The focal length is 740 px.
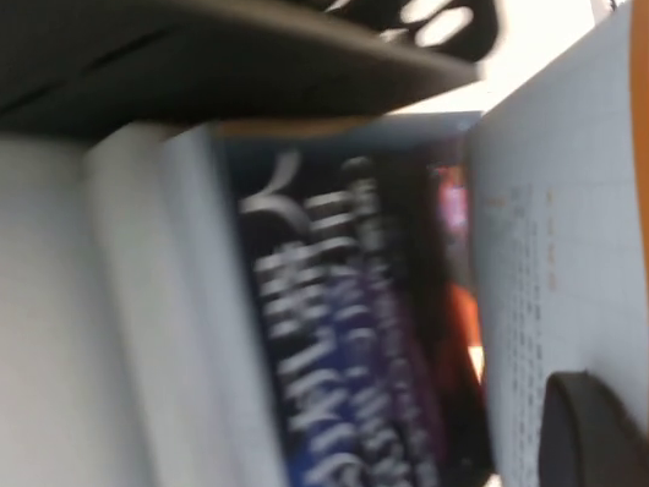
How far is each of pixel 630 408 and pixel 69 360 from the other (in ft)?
0.589

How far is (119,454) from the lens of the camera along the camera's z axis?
0.239 m

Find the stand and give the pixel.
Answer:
(205, 34)

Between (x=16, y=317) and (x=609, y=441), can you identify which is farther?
(x=16, y=317)

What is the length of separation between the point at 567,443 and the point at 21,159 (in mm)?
197

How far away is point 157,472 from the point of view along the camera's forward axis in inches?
9.53

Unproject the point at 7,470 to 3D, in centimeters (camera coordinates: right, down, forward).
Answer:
(-8.8, 6.3, 21.1)

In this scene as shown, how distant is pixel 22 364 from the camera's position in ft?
0.731

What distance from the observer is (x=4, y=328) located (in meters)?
0.221

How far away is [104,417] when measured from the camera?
0.239 meters

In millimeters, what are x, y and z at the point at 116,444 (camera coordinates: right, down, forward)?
(-66, 64, 239)

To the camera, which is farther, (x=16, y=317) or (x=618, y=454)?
(x=16, y=317)

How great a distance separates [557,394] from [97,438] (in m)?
0.172

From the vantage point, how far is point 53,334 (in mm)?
232

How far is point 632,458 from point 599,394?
0.017 metres

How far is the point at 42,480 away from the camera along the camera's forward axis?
21.8cm

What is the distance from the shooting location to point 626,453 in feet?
0.278
